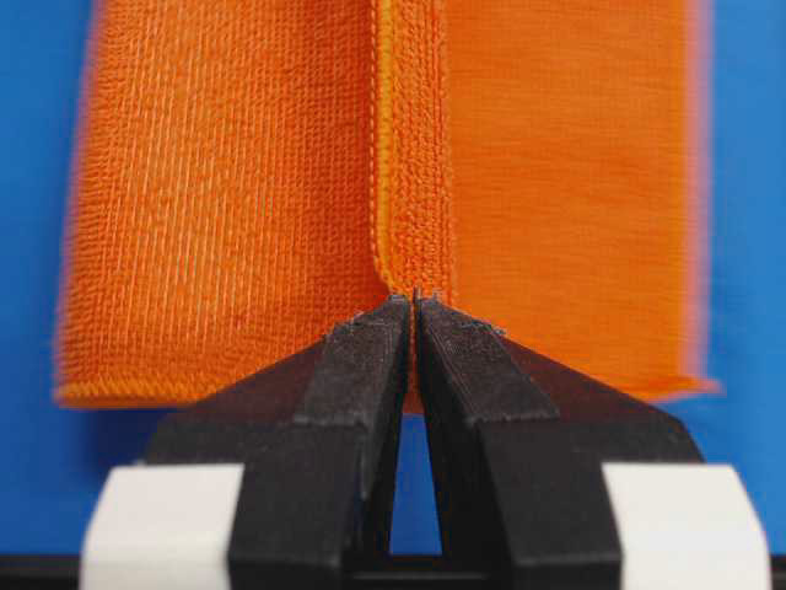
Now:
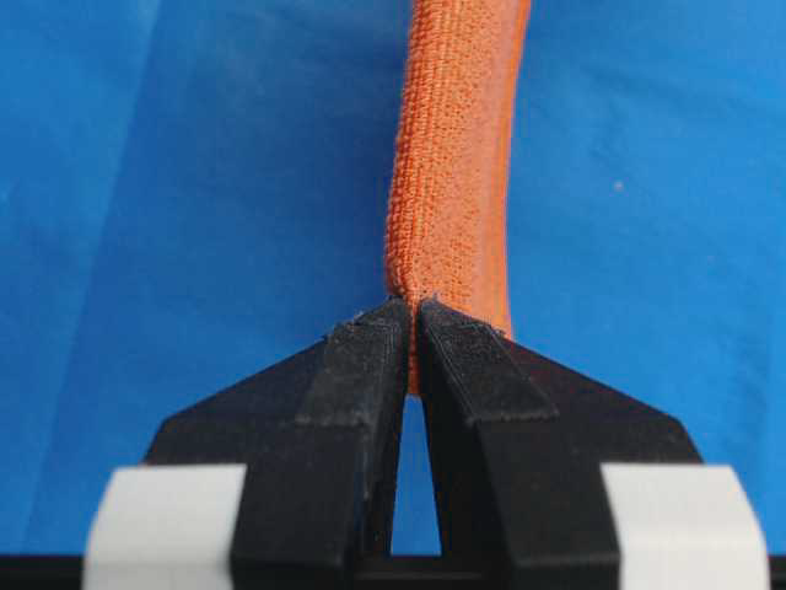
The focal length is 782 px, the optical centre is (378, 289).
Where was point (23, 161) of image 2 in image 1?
out of view
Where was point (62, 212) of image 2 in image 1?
out of view
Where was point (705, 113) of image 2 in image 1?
out of view
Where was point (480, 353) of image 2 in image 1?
on the gripper
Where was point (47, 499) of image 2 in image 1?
out of view
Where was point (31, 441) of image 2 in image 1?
out of view
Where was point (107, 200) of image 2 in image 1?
out of view
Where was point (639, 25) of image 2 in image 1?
out of view
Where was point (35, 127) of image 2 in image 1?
out of view
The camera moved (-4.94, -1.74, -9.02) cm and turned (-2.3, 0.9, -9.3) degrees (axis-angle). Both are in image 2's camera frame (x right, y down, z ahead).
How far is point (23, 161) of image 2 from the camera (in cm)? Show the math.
Match in image 1: out of view, so can't triangulate
Estimated depth ≈ 30.1 cm
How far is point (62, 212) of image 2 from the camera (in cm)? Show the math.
Match in image 1: out of view, so can't triangulate
Estimated depth ≈ 29.8 cm
